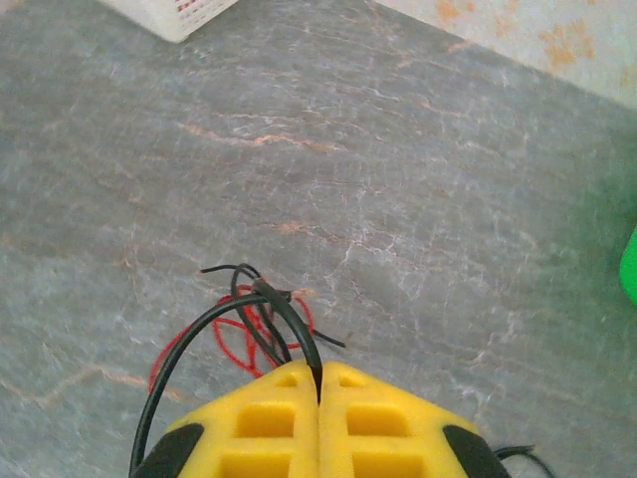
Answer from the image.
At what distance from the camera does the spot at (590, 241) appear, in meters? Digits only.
0.349
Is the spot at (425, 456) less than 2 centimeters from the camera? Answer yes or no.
No.
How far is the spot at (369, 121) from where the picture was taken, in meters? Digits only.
0.423
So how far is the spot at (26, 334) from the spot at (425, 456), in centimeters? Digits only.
37.8
